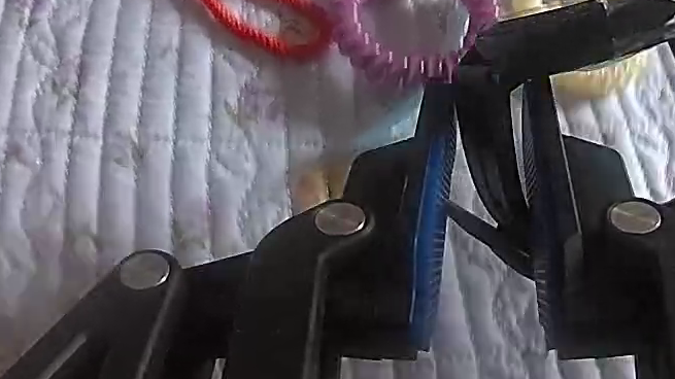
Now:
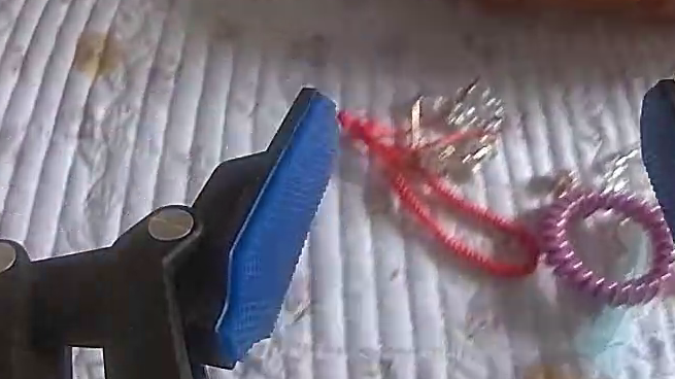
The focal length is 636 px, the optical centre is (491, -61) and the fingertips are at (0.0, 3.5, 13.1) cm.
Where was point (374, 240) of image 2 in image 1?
[151, 18]
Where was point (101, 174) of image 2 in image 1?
out of view
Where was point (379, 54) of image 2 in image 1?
out of view
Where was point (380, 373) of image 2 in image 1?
[133, 162]
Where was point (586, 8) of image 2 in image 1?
out of view
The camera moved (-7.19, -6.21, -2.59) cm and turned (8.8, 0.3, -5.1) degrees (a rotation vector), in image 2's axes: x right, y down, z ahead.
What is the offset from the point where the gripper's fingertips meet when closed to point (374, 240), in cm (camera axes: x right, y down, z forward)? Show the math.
Match in image 1: (151, 18)
Lens distortion: too large to triangulate
Estimated depth ≈ 20.2 cm
Right of the camera ≈ -4.1 cm
Down from the camera ≈ 10.5 cm
Offset = (right, down, depth) - fingertips = (-4.1, 10.5, 20.2) - (0.0, 3.5, 13.1) = (-4.1, 7.0, 7.1) cm
Between the fingers? no
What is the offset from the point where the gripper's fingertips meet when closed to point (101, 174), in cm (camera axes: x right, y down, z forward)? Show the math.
Match in image 1: out of view, so can't triangulate
Estimated depth ≈ 17.9 cm
Right of the camera ≈ -13.5 cm
Down from the camera ≈ 8.2 cm
Offset = (right, down, depth) - fingertips = (-13.5, 8.2, 17.9) - (0.0, 3.5, 13.1) = (-13.5, 4.7, 4.8) cm
Between the fingers? no
